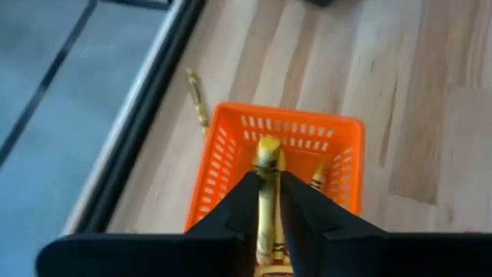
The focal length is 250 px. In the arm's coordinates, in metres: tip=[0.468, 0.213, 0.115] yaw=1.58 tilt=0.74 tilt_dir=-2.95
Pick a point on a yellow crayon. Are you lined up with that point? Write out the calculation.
Yellow crayon: pixel (267, 185)
Going straight down, the gripper lands at: (281, 212)
Offset right in the picture ≈ -0.001 m
Offset up in the picture ≈ -0.001 m
Picture right, in the arm's axes = (cos(yaw), sin(yaw)) = (cos(1.58), sin(1.58)) = (-0.009, 1.000)
Picture up, in the arm's axes = (-sin(yaw), cos(yaw)) = (-1.000, -0.009)
Move = offset right · picture right + offset up · picture up = -0.001 · (-0.009, 1.000) + (-0.001) · (-1.000, -0.009) = (0.001, -0.001) m
Target = tip + move = (0.468, 0.213) + (0.001, -0.001) = (0.469, 0.212) m
Length of the move = √(0.001² + (-0.001)²) = 0.001 m
Lined up (within 0.02 m)? 0.001 < 0.02, so yes
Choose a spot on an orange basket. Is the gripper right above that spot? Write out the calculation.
Orange basket: pixel (223, 142)
Going straight down, the gripper lands at: (281, 212)
Offset right in the picture ≈ -0.046 m
Offset up in the picture ≈ 0.054 m
Picture right, in the arm's axes = (cos(yaw), sin(yaw)) = (cos(1.58), sin(1.58)) = (-0.009, 1.000)
Picture up, in the arm's axes = (-sin(yaw), cos(yaw)) = (-1.000, -0.009)
Move = offset right · picture right + offset up · picture up = -0.046 · (-0.009, 1.000) + 0.054 · (-1.000, -0.009) = (-0.054, -0.046) m
Target = tip + move = (0.468, 0.213) + (-0.054, -0.046) = (0.414, 0.167) m
Length of the move = √((-0.054)² + (-0.046)²) = 0.071 m
Lined up (within 0.02 m)? 0.071 ≥ 0.02, so no
